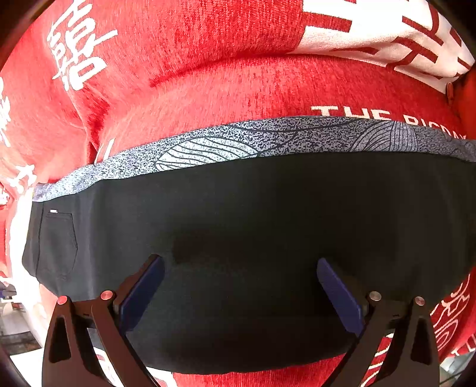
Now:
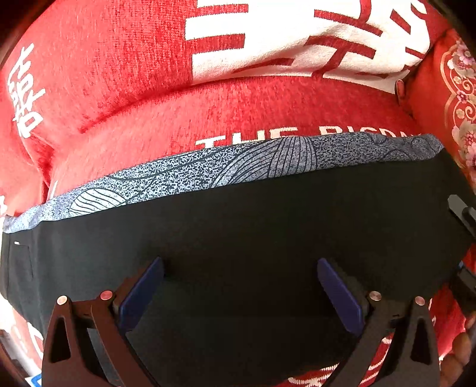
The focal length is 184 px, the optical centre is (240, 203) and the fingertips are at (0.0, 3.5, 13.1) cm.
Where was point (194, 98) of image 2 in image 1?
[290, 66]
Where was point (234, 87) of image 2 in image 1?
[326, 63]
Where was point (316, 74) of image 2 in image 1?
[389, 66]
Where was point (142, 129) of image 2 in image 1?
[241, 86]
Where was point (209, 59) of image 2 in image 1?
[320, 33]
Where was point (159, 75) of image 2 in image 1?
[270, 36]
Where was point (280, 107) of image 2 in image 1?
[372, 91]
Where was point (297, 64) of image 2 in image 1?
[379, 55]
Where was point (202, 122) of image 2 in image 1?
[310, 90]
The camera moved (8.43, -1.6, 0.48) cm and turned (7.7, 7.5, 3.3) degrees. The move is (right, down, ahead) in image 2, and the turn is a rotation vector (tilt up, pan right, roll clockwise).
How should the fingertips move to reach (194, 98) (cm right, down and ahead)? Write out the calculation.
In image 1: (290, 66)
Lens distortion: too large to triangulate
Depth ≈ 19.2 cm
Right of the camera ≈ -5.6 cm
Down from the camera ≈ -12.8 cm
From the fingertips = (right, down, depth) - fingertips = (-5.6, -12.8, 19.2) - (0.0, 3.5, 13.1) = (-5.6, -16.3, 6.1) cm
Would the fingertips close on that exact spot? no
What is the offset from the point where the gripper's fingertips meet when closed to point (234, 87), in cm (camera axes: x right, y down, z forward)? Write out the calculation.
In image 1: (326, 63)
Lens distortion: too large to triangulate
Depth ≈ 19.6 cm
Right of the camera ≈ -0.7 cm
Down from the camera ≈ -14.4 cm
From the fingertips = (right, down, depth) - fingertips = (-0.7, -14.4, 19.6) - (0.0, 3.5, 13.1) = (-0.7, -17.9, 6.5) cm
Would the fingertips close on that exact spot? no
